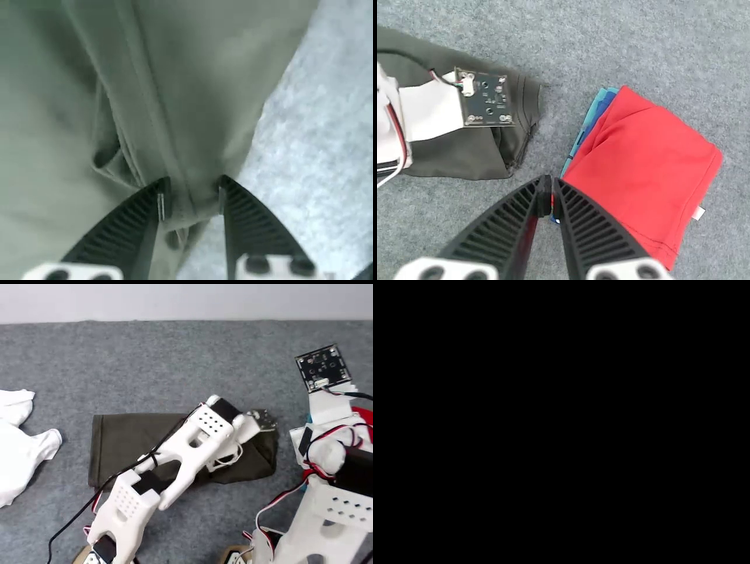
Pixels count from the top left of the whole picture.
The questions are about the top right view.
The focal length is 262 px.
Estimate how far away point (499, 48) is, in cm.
31.9
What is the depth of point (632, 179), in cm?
28.8
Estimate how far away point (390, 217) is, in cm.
26.5
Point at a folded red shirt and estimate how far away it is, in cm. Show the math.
Pixel: (645, 170)
Endpoints: (577, 137), (697, 207)
Size in the image = sqrt((697 - 577)**2 + (207 - 137)**2) = 139 px
Physical size ~ 15.5 cm
Depth = focal length * physical size / size in the image = 262 * 15.5 / 139 = 29.2 cm
